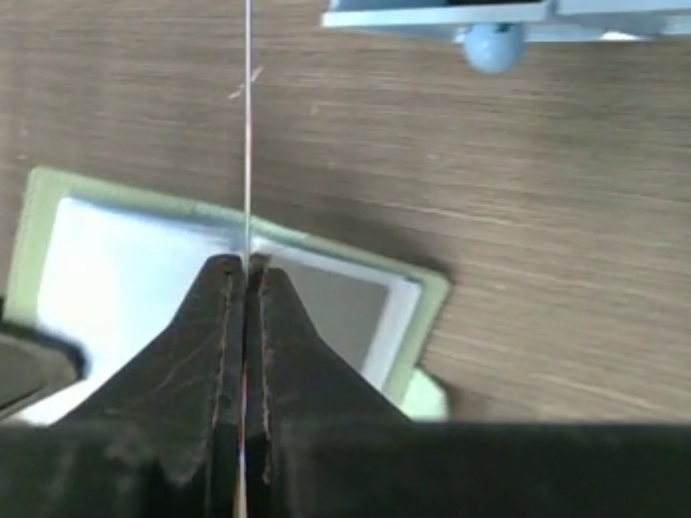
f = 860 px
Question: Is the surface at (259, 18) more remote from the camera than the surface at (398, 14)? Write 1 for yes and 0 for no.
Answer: 1

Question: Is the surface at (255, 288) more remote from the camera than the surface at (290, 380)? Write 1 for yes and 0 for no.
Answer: 1

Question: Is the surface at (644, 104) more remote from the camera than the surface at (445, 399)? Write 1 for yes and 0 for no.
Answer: 0

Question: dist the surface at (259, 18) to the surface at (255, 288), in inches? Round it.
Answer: About 11 in

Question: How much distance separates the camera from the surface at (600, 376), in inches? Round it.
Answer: About 12 in

